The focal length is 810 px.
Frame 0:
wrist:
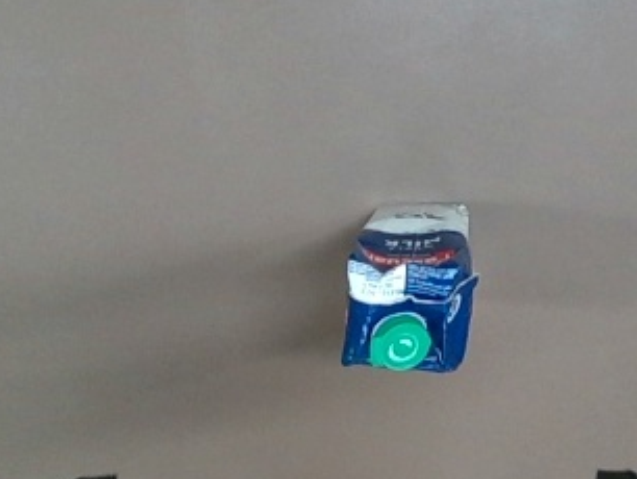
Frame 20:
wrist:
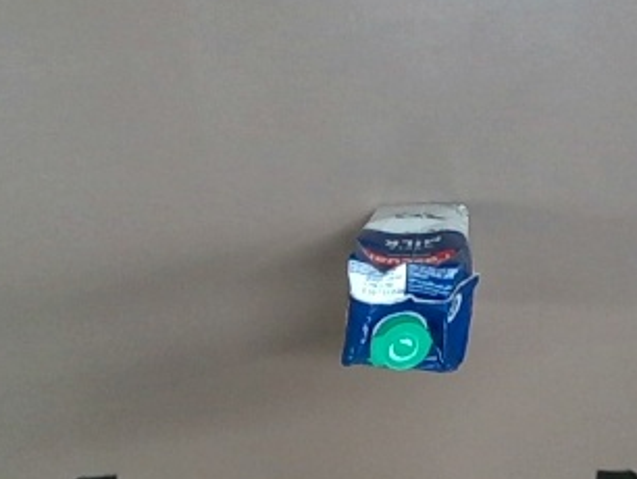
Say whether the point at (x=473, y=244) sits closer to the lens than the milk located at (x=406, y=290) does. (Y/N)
N
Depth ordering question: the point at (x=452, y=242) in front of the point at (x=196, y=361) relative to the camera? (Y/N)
Y
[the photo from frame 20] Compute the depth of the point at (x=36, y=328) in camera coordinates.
68.7 cm
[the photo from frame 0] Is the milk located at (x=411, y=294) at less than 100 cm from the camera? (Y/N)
Y
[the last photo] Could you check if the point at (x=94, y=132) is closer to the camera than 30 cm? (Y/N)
N
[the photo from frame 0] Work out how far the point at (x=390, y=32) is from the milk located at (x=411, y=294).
25.0 cm
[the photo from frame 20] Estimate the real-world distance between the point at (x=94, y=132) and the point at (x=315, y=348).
24.5 cm
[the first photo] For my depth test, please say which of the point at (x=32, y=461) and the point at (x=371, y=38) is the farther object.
the point at (x=32, y=461)
